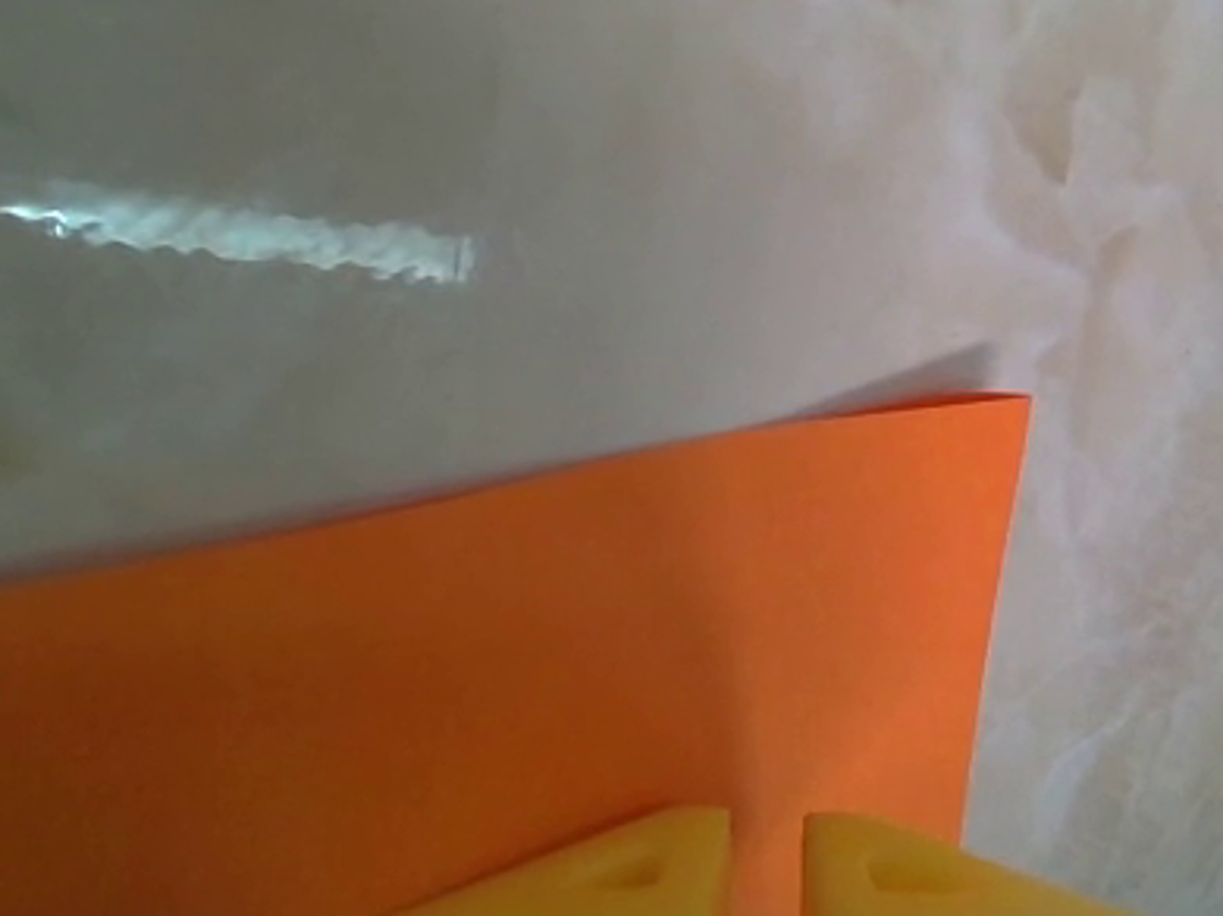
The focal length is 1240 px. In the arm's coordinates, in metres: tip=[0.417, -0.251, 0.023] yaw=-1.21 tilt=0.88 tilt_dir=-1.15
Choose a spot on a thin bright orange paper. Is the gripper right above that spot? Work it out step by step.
Thin bright orange paper: at (76, 798)
Spot straight below the gripper: (724, 842)
Gap right in the image ≈ -0.042 m
Gap up in the image ≈ 0.030 m
Image right, in the arm's axes = (cos(yaw), sin(yaw)) = (cos(-1.21), sin(-1.21)) = (0.353, -0.936)
Image up, in the arm's axes = (-sin(yaw), cos(yaw)) = (0.936, 0.353)
Move = gap right × image right + gap up × image up = -0.042 × (0.353, -0.936) + 0.030 × (0.936, 0.353) = (0.013, 0.050) m
Goal = tip + move = (0.417, -0.251) + (0.013, 0.050) = (0.430, -0.201) m
Distance to move = √(0.013² + 0.050²) = 0.052 m
Lined up (within 0.02 m)? 0.052 ≥ 0.02, so no
